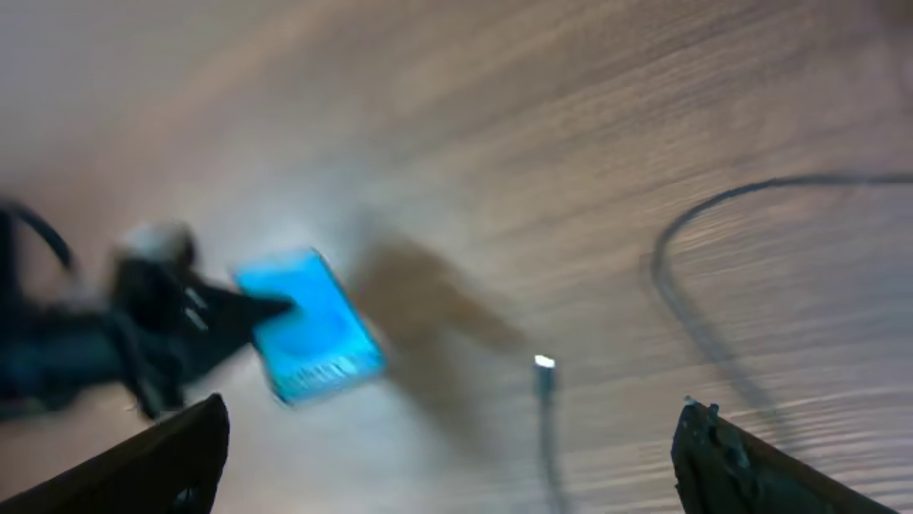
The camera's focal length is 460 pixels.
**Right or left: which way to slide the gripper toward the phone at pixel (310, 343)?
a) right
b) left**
b

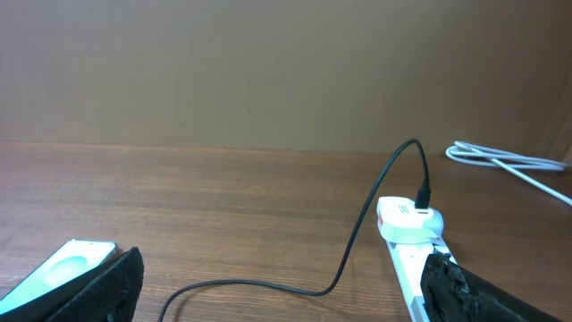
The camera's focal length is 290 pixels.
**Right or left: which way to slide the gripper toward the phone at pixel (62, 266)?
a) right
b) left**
b

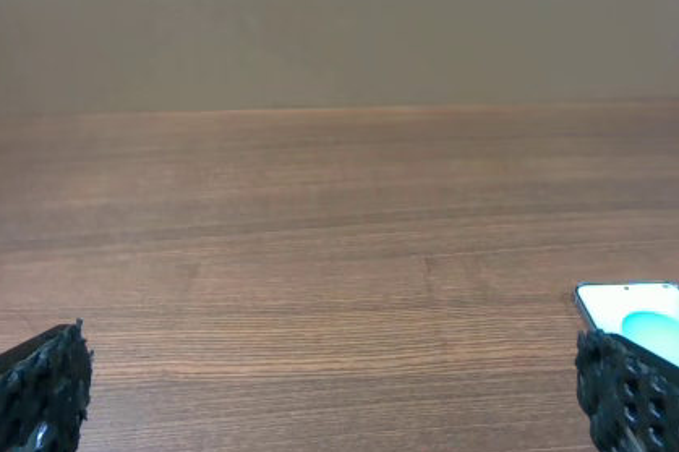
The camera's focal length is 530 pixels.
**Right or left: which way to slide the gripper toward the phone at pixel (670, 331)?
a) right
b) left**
a

